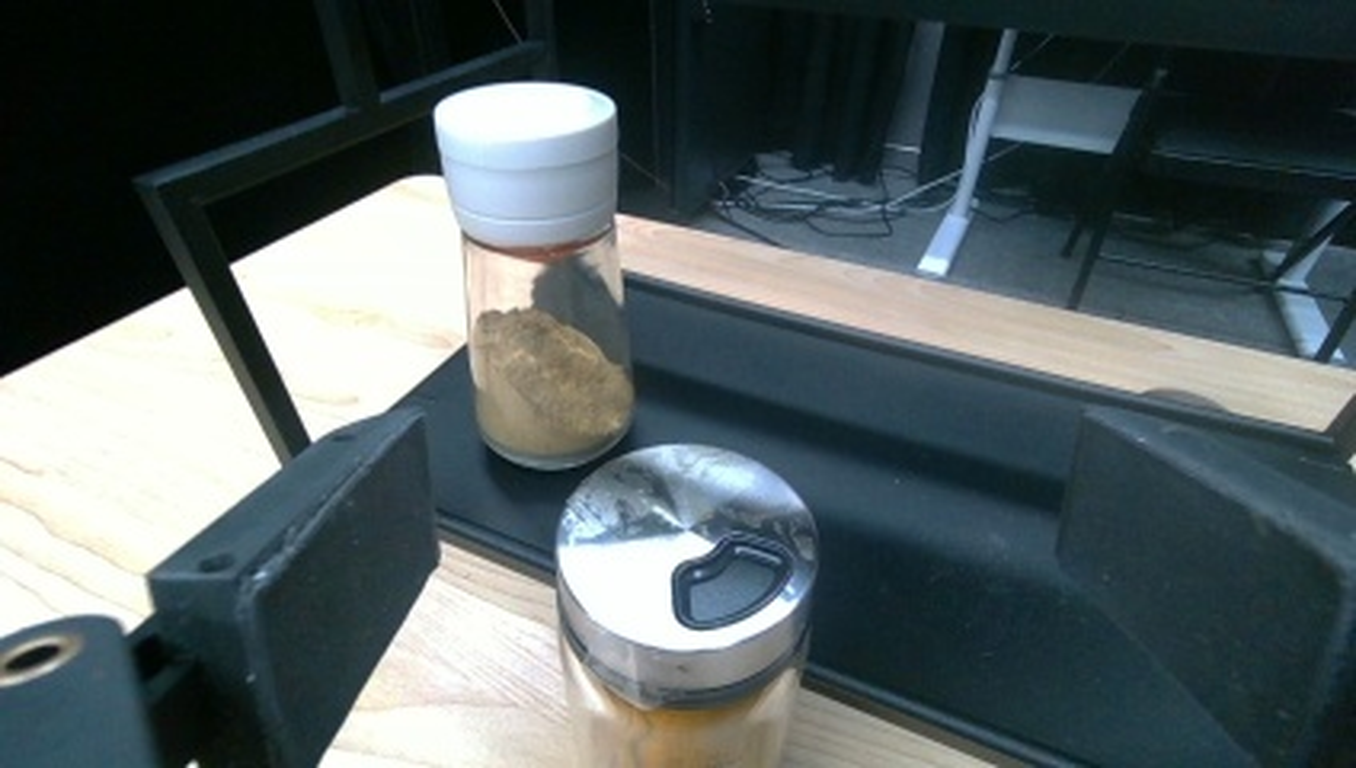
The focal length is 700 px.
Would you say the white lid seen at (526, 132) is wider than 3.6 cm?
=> Yes.
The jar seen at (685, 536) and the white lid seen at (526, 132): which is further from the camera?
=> The white lid.
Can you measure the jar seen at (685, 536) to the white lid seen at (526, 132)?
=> Roughly 13 cm.
